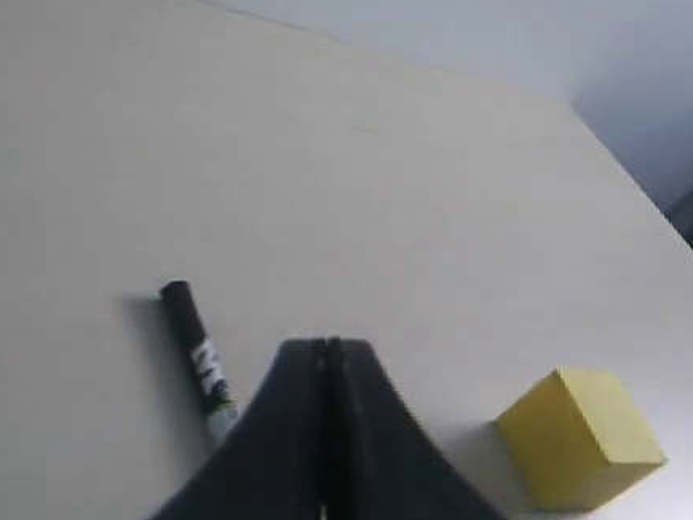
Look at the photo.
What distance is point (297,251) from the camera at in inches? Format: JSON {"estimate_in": 20.7}
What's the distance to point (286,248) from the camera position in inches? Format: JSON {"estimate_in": 20.5}
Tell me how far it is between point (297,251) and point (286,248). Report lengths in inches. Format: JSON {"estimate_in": 0.3}
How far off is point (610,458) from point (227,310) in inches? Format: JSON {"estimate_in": 8.9}
